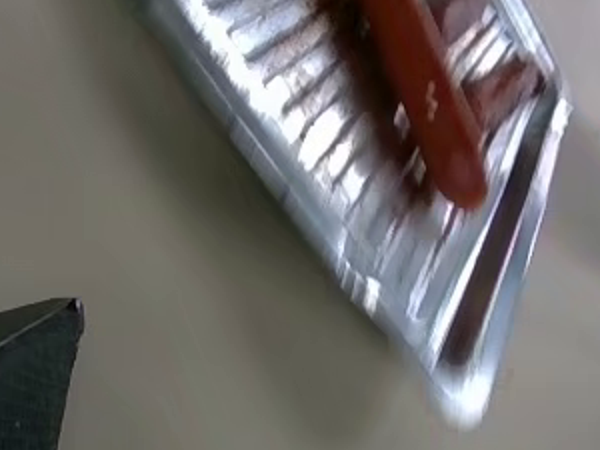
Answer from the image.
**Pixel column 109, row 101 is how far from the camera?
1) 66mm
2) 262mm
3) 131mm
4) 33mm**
3

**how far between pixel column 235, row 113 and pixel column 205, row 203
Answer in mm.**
18mm

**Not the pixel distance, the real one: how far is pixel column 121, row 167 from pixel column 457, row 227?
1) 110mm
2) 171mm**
1

